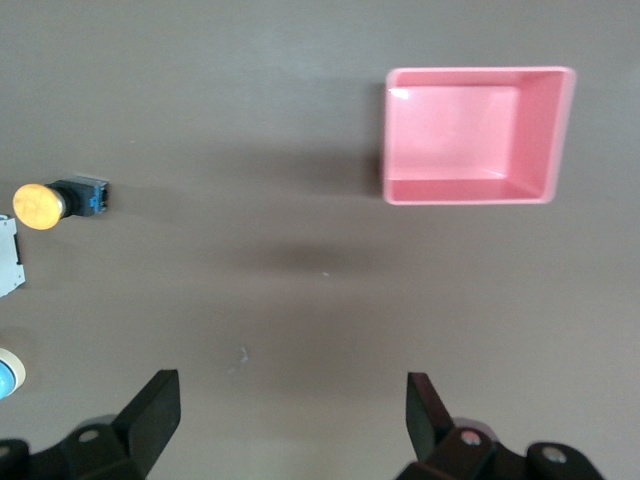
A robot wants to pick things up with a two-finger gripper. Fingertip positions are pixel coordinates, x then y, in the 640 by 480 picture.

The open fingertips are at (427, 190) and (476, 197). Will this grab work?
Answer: No

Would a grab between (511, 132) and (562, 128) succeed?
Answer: Yes

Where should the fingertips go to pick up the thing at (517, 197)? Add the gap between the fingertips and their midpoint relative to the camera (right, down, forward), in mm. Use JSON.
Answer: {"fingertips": [[462, 221], [476, 163]], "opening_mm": 57, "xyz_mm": [141, -46, 370]}

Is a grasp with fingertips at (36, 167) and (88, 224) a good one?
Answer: Yes

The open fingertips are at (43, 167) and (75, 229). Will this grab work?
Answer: Yes

